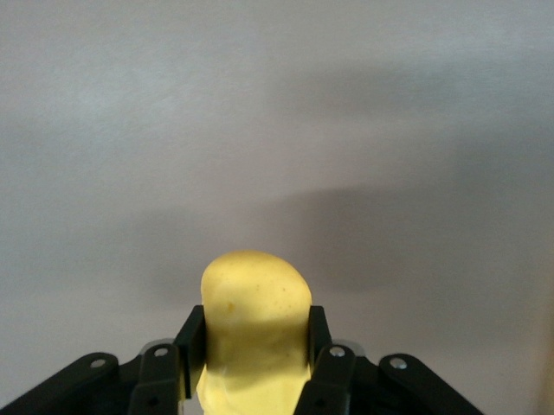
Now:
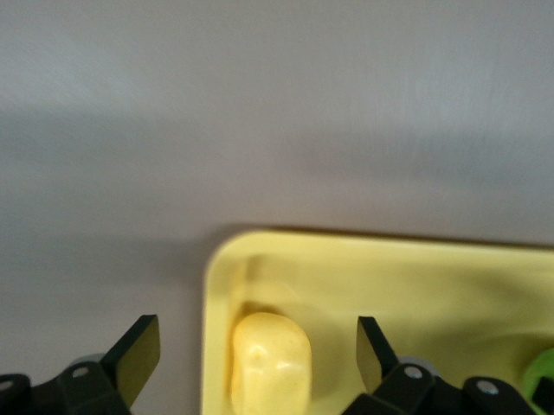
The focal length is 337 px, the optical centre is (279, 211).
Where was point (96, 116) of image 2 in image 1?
[518, 149]
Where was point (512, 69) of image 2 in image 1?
out of view
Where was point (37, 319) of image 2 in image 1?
[435, 327]
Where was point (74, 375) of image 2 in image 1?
on the gripper
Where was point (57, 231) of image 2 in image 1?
[465, 252]
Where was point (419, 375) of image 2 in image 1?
on the gripper
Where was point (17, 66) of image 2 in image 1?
[455, 118]
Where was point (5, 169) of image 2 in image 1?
[429, 206]
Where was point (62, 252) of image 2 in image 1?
[467, 269]
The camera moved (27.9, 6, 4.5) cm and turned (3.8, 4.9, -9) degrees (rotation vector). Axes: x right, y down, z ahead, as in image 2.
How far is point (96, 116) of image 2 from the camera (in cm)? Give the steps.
Match in image 1: (518, 149)
Lens distortion: small
Without the rotation = (518, 149) rotated by (-3.8, -4.9, 9) degrees = (480, 208)
Disparity in x = 480 − 96 = 384 px
Pixels from centre = 480 − 279 = 201 px
Depth = (focal length × move right − pixels from centre × move ahead) ÷ disparity = (337 × 27.9 − 201 × 4.5) ÷ 384 = (9402.3 − 904.5) ÷ 384 = 8497.8 ÷ 384 = 22.1 cm
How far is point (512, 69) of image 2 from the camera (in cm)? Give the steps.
Match in image 1: out of view, so can't triangulate
Depth ≈ 21.2 cm
